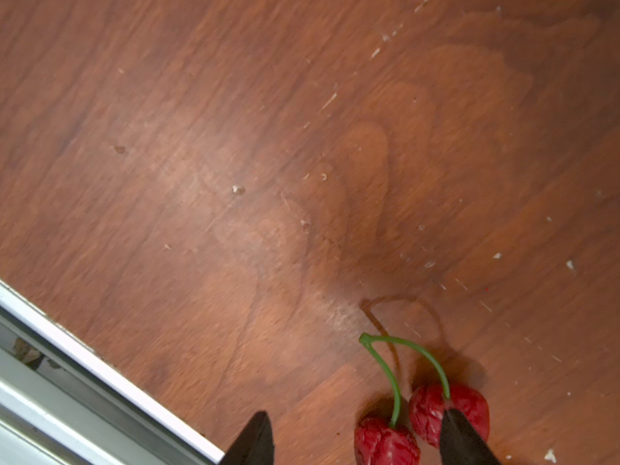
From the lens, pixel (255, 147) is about 117 mm away.
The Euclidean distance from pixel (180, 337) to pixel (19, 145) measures 81 mm.
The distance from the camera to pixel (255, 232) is 125 mm.
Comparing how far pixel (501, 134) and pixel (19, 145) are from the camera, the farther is pixel (19, 145).
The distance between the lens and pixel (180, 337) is 141 mm.
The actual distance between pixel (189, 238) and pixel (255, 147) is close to 40 mm.
